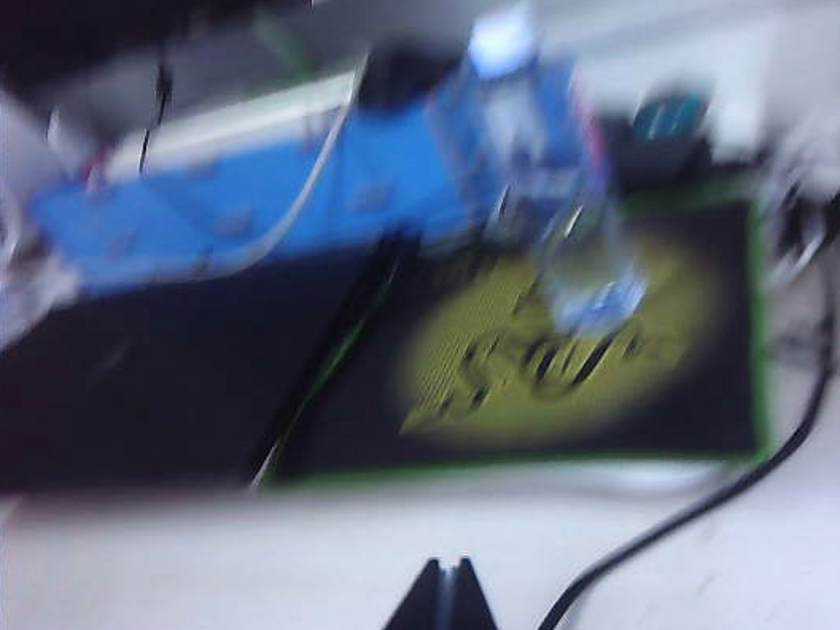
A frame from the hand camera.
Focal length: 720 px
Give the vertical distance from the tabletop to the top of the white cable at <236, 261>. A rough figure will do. approximately 17 centimeters
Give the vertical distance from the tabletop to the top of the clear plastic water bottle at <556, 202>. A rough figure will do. approximately 24 centimeters
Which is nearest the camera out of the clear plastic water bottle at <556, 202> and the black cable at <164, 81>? the clear plastic water bottle
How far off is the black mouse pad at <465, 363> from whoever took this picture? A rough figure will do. approximately 44 centimeters
